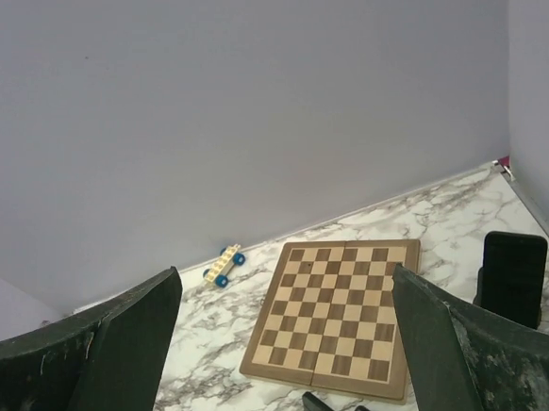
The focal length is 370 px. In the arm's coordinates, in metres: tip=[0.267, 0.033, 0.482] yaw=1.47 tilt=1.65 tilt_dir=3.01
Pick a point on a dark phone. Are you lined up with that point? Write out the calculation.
Dark phone: at (510, 282)
Where the gripper would land, going straight down: below the picture
Offset right in the picture ~ 0.157 m
Offset up in the picture ~ 0.193 m
Picture right, in the arm's axes = (cos(yaw), sin(yaw)) = (cos(1.47), sin(1.47)) = (0.101, 0.995)
Picture up, in the arm's axes = (-sin(yaw), cos(yaw)) = (-0.995, 0.101)
Move = offset right * picture right + offset up * picture up = 0.157 * (0.101, 0.995) + 0.193 * (-0.995, 0.101) = (-0.176, 0.176) m
Target = tip + move = (0.267, 0.033) + (-0.176, 0.176) = (0.091, 0.209) m
Distance to move = sqrt((-0.176)**2 + 0.176**2) = 0.249 m
Lined up (within 0.02 m)? 0.249 >= 0.02, so no
